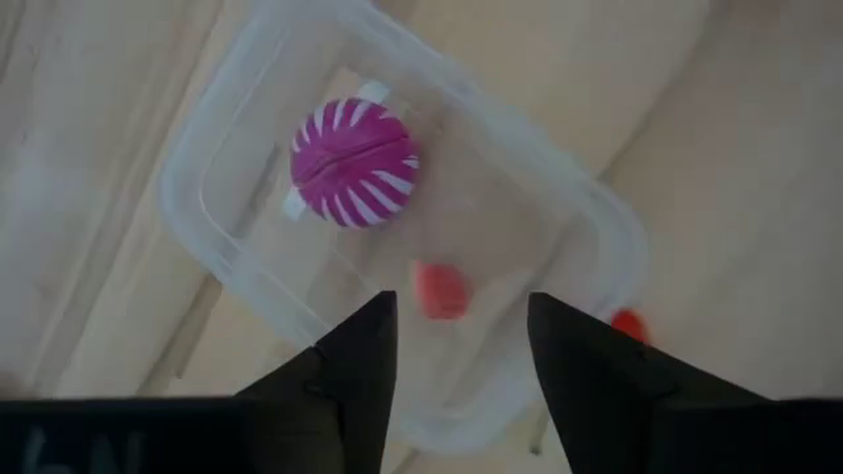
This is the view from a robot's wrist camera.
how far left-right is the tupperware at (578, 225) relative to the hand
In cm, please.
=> Right by 5.9 centimeters
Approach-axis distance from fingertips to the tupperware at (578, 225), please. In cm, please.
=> ~8.8 centimeters
